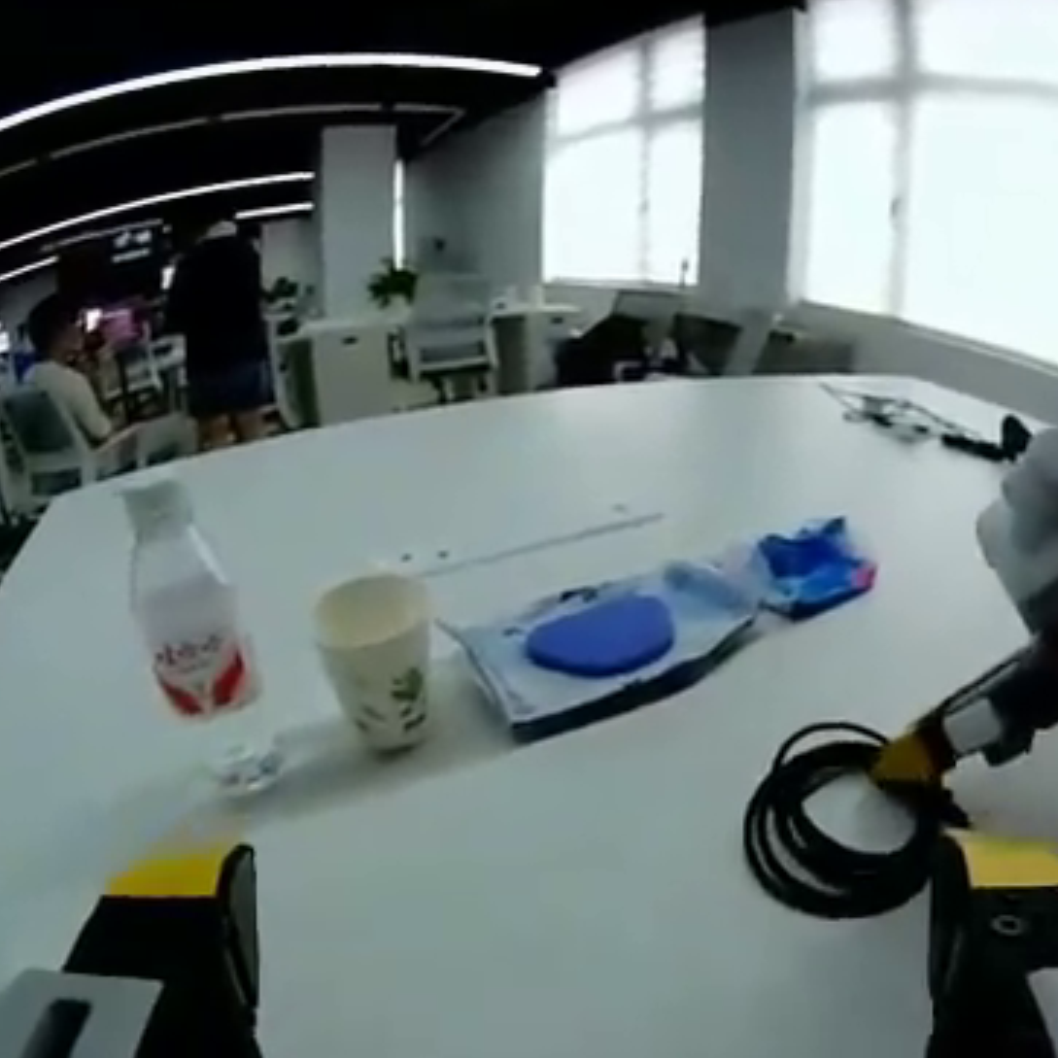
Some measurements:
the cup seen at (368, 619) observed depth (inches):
13.4
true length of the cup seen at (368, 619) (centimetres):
9.9
